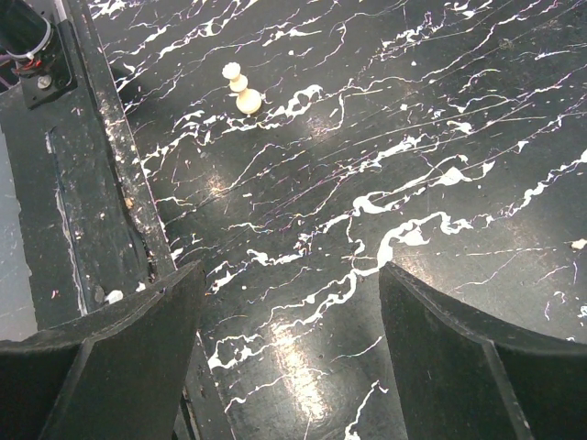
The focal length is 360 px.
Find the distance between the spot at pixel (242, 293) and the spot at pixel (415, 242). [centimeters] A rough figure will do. 15 cm.
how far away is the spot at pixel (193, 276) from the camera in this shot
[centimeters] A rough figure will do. 13 cm.
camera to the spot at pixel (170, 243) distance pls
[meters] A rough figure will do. 0.34 m.
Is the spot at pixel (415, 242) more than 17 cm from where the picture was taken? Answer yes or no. Yes.
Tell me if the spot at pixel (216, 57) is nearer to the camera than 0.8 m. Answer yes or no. Yes.
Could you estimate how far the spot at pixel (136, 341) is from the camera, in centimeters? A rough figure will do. 8 cm.
